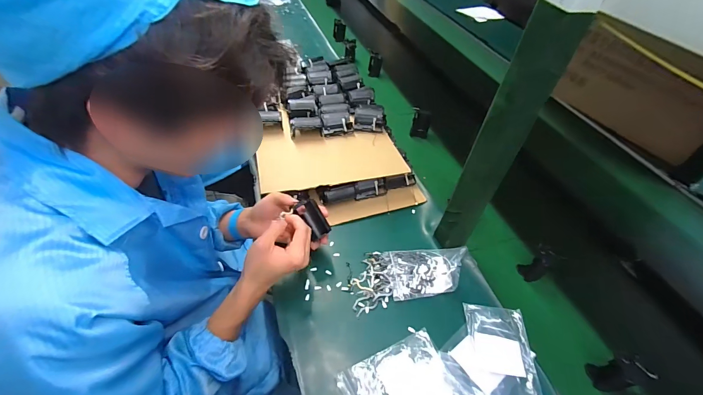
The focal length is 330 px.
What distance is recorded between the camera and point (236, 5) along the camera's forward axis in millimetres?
289

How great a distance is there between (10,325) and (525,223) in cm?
83.8

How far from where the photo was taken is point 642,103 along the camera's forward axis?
2.888ft

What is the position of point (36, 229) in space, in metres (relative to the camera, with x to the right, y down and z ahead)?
(-0.288, 0.029, 0.298)

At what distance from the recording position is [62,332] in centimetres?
29.0

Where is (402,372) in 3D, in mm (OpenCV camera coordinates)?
(74, 249, 467)

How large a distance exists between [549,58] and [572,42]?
24 millimetres

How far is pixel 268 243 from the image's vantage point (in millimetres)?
461

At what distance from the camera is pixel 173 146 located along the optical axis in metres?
0.349

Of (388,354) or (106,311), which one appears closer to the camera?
(106,311)

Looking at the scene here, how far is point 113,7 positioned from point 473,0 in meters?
1.876

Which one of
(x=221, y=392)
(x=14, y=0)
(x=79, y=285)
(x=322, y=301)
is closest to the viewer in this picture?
(x=14, y=0)

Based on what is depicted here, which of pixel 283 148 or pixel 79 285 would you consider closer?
pixel 79 285

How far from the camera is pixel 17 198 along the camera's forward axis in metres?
0.302

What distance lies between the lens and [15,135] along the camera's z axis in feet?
1.046

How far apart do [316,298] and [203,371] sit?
0.185m

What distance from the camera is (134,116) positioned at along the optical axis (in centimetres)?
30.6

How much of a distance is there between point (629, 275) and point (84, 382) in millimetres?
851

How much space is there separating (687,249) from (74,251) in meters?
0.944

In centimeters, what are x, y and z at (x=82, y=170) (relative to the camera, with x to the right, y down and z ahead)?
(-27.6, -2.8, 33.6)

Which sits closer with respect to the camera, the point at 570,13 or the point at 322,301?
the point at 570,13

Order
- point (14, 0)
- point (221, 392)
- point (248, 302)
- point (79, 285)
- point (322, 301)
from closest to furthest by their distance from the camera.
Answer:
point (14, 0)
point (79, 285)
point (248, 302)
point (322, 301)
point (221, 392)

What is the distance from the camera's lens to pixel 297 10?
1.412 m
